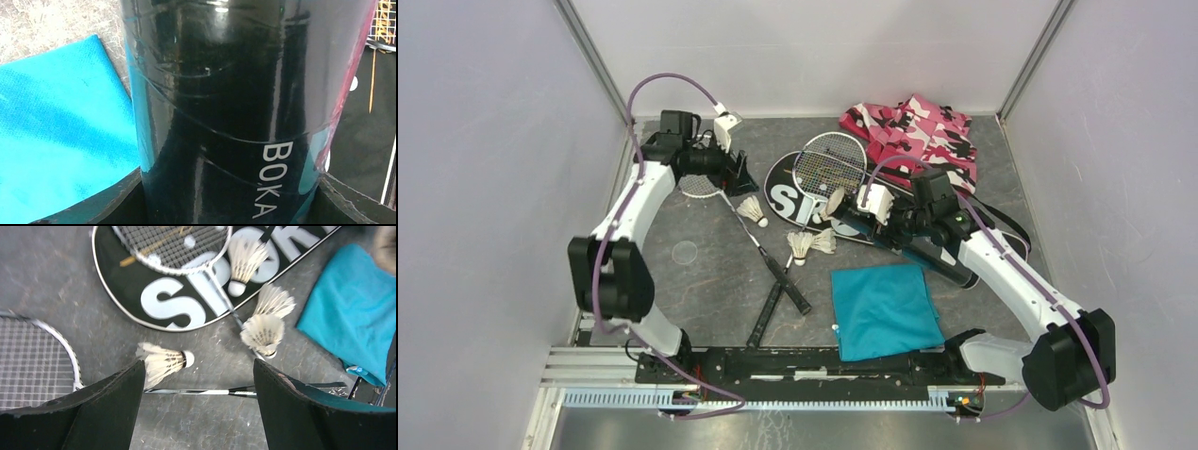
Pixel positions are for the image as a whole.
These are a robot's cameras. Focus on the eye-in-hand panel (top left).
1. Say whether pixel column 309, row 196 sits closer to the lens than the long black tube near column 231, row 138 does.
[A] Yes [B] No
B
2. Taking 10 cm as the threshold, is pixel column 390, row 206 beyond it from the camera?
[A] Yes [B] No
A
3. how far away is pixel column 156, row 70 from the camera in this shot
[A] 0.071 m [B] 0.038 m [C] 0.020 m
A
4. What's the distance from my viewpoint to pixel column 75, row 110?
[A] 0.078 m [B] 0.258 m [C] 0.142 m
B
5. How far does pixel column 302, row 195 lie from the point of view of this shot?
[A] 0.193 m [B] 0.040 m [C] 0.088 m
C
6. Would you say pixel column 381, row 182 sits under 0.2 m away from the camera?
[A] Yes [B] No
B
